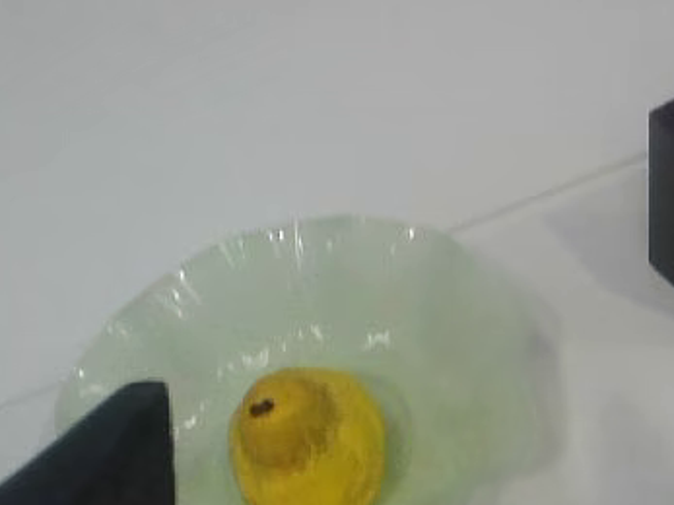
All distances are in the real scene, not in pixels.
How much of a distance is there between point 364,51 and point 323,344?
296mm

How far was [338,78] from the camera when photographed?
702 millimetres

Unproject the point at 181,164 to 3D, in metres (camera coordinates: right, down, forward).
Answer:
(-0.106, -0.061, 0.663)

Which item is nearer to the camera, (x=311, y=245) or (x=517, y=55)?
(x=311, y=245)

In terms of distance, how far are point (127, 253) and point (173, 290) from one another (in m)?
0.119

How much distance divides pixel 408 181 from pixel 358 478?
0.774 ft

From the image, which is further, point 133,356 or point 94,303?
point 94,303

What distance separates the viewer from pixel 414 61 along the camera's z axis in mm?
699

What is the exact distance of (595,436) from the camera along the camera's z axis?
43.6 centimetres

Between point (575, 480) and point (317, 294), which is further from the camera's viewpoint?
point (317, 294)

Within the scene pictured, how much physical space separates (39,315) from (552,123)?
336 mm

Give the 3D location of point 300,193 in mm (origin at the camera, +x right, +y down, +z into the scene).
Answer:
(-23, -38, 611)

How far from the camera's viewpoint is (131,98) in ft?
2.428

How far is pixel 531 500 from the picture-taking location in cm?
42.1

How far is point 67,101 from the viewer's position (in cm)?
75.5

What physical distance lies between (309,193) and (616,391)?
0.242 metres

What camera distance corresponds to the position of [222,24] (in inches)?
31.35

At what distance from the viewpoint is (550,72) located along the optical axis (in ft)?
2.136

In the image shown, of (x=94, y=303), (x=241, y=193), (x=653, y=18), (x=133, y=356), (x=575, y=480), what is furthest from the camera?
(x=653, y=18)

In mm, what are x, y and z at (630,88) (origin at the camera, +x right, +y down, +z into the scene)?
(195, -109, 620)

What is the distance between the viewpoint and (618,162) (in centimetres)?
57.1

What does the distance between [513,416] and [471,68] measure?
1.038 feet

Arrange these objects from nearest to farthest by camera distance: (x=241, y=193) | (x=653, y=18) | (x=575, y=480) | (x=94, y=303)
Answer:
(x=575, y=480) < (x=94, y=303) < (x=241, y=193) < (x=653, y=18)
